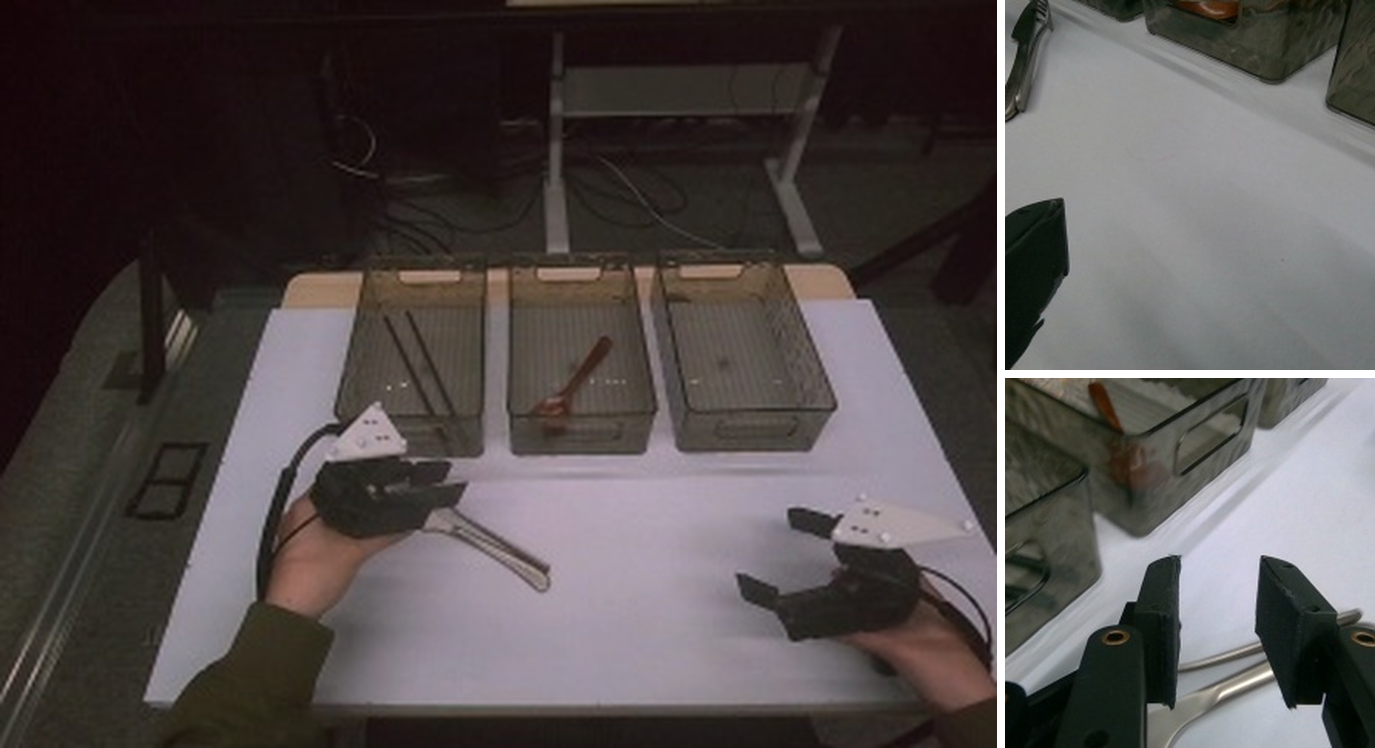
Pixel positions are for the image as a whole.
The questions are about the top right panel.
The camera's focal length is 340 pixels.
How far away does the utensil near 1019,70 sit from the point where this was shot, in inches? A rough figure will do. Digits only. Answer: 10
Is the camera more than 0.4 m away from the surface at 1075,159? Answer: No.
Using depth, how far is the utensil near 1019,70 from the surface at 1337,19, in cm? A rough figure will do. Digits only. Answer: 24
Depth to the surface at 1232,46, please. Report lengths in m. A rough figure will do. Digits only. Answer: 0.24
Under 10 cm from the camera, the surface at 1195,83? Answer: No.
